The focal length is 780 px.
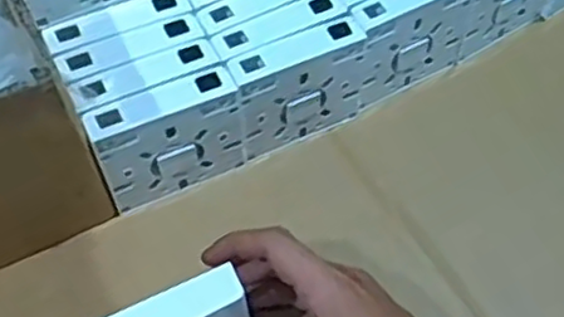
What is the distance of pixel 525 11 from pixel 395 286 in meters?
0.236

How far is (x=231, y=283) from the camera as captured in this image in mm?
394

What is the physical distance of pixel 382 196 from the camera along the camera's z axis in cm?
52.7

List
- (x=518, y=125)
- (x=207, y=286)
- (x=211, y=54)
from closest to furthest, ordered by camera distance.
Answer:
(x=207, y=286)
(x=211, y=54)
(x=518, y=125)

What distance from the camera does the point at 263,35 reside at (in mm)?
478

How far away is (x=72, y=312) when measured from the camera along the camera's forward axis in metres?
0.483

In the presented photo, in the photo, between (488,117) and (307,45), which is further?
(488,117)

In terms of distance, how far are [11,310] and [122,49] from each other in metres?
0.166

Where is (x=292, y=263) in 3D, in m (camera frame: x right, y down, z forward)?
(0.005, 0.054, 0.403)

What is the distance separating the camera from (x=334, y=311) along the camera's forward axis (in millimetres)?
389

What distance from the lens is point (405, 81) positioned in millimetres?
557

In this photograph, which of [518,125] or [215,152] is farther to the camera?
[518,125]

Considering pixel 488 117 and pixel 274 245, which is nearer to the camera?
pixel 274 245

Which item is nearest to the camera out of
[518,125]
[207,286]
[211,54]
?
[207,286]

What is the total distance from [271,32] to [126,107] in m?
0.097

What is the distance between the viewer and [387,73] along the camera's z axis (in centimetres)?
53.6

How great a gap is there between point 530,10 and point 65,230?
0.363 metres

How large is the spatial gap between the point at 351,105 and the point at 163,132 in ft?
0.448

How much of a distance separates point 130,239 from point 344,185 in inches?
5.59

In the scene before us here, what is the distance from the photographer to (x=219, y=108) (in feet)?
1.532

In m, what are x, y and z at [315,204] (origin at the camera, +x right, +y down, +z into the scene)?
(0.023, 0.030, 0.515)

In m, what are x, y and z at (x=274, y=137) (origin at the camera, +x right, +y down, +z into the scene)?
(-0.004, -0.014, 0.530)

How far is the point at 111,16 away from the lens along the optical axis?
486mm
